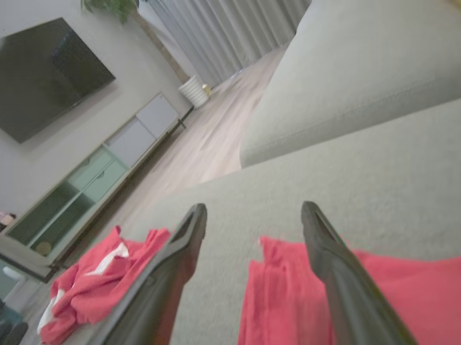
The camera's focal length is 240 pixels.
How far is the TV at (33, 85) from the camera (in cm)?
189.6
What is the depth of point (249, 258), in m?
0.251
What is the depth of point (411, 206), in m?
0.188
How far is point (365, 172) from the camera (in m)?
0.248
